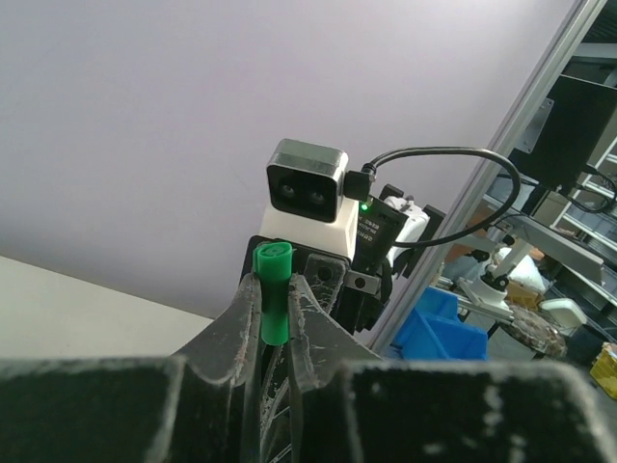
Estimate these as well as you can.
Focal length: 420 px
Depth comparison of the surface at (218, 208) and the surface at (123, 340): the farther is the surface at (218, 208).
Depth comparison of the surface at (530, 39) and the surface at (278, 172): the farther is the surface at (530, 39).
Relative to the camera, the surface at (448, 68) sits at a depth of 28.8 in.
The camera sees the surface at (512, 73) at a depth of 29.4 in.
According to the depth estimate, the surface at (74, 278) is 32.9 in from the camera.
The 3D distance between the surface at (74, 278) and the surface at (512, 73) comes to 36.6 in.
